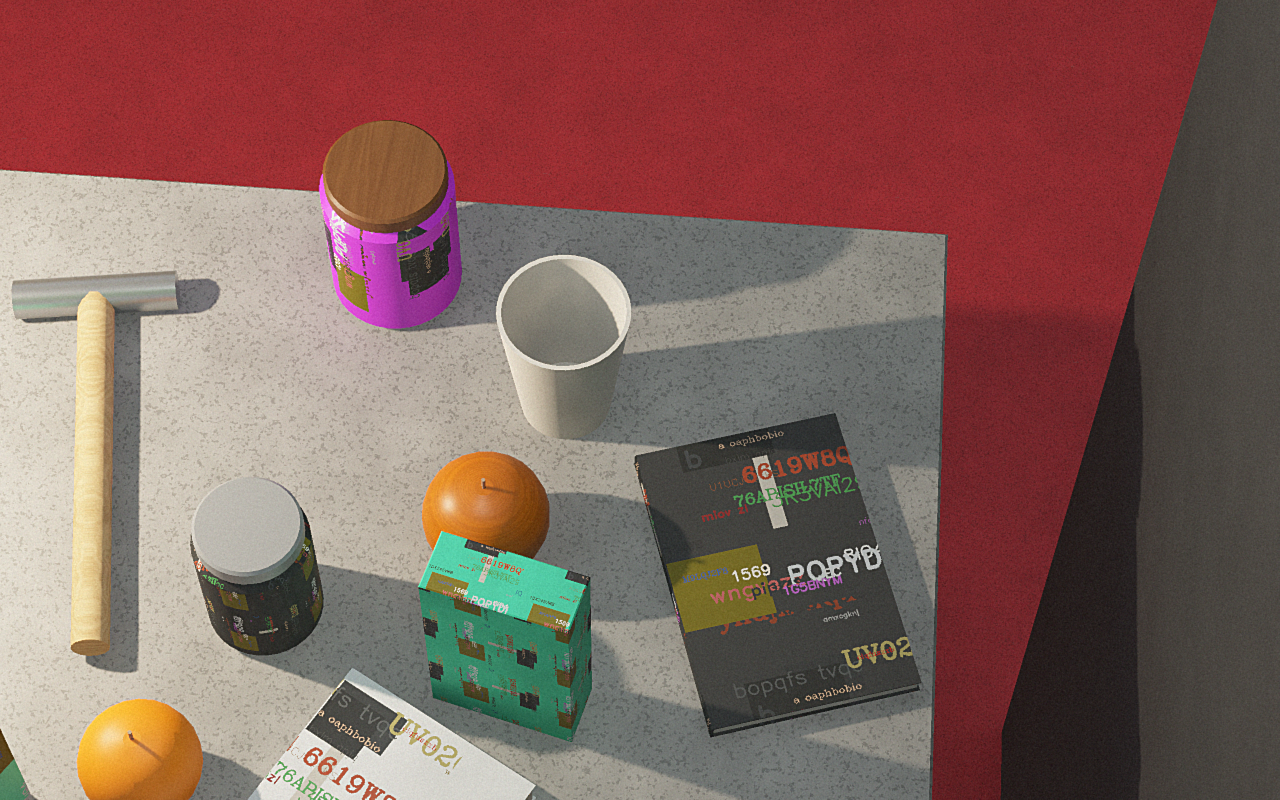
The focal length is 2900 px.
| the book at pixel (775, 575) distance to camera | 1.9 m |
| d(the book at pixel (775, 575), the box at pixel (507, 635)) | 0.2 m |
| the jar at pixel (391, 224) camera distance | 1.9 m |
| the box at pixel (507, 635) depth value | 1.7 m |
